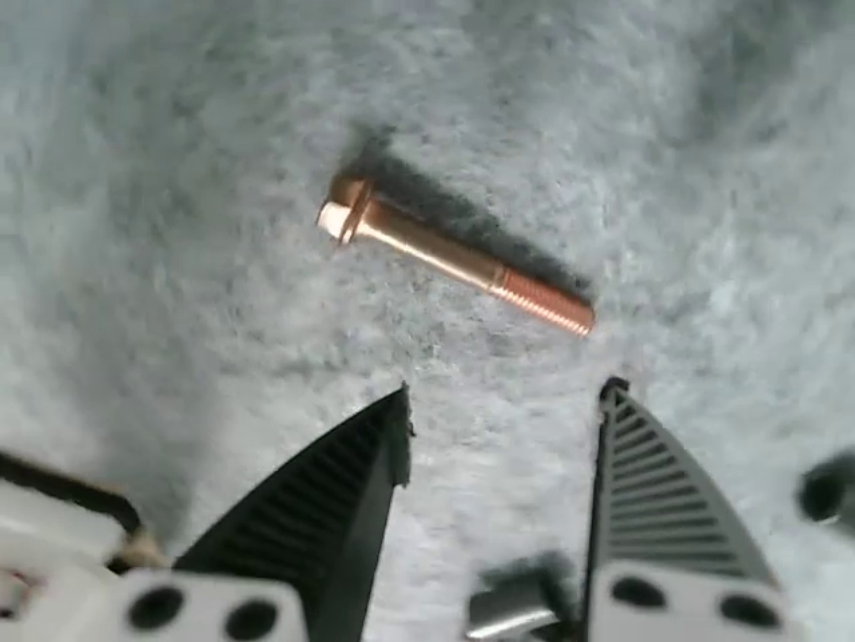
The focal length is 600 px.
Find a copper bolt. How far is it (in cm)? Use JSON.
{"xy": [354, 213], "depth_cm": 14.3}
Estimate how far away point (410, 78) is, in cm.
13.9
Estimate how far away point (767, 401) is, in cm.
17.0
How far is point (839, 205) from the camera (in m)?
0.14
